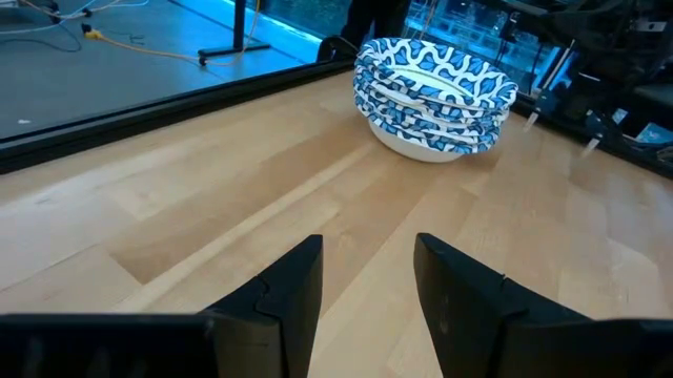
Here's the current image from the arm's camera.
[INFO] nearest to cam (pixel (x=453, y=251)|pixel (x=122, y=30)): pixel (x=453, y=251)
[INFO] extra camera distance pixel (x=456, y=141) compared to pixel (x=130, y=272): 152mm
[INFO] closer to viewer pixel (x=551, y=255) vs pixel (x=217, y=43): pixel (x=551, y=255)
